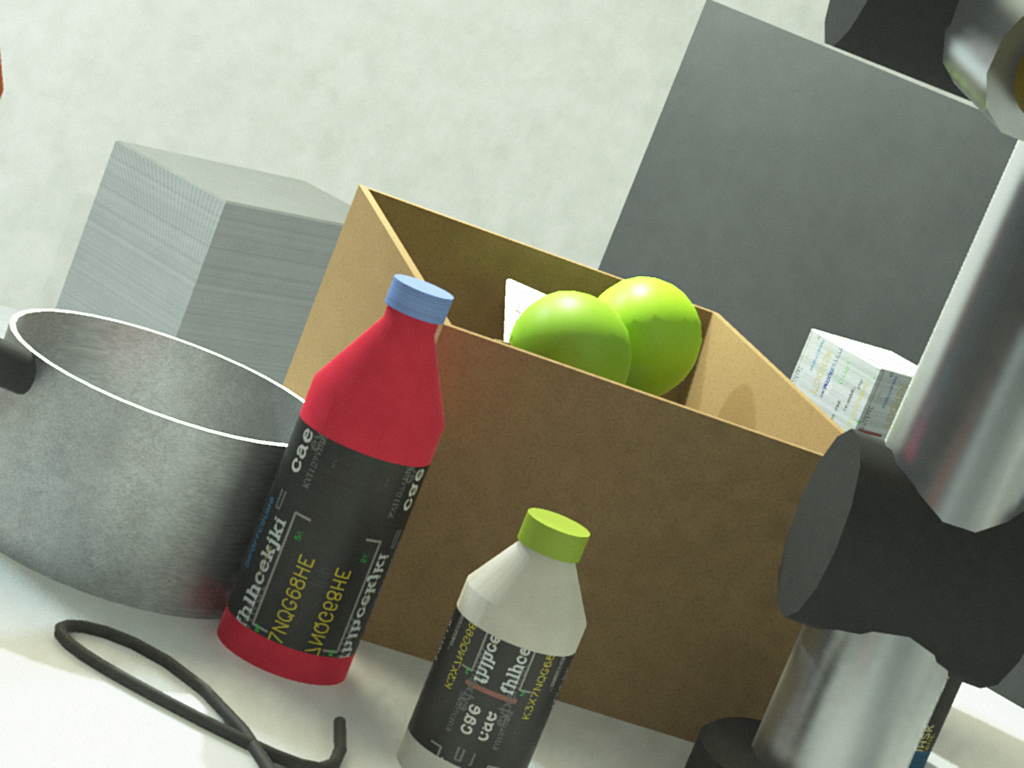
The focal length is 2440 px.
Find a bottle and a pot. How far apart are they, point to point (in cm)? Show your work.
Bottle: pixel (342, 496), depth ≈ 113.6 cm
Pot: pixel (132, 466), depth ≈ 114.8 cm
Offset in the image plane ≈ 10.1 cm
Depth offset = 114.8 - 113.6 = 1.2 cm
Total distance = √(offset in the image plane² + depth offset²) = √(10.1² + 1.2²) = 10.2 cm
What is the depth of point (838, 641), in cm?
116.9
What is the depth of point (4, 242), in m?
4.564
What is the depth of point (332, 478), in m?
1.136
